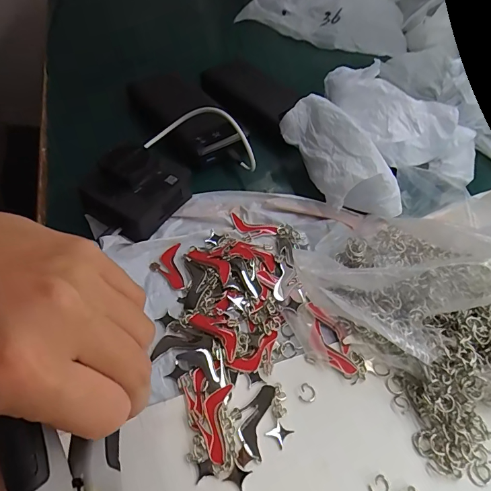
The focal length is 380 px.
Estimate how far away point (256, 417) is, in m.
0.249
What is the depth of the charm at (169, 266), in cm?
32.2
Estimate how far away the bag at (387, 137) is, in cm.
39.3
